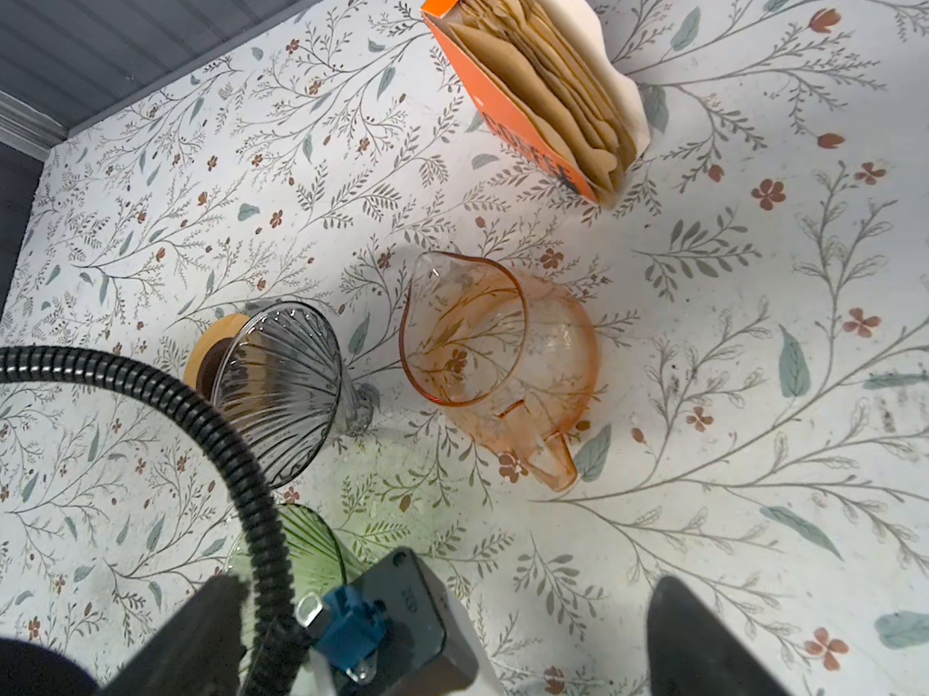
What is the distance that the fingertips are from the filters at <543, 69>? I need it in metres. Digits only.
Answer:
0.288
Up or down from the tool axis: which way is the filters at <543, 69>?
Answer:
up
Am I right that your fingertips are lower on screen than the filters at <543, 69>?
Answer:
yes
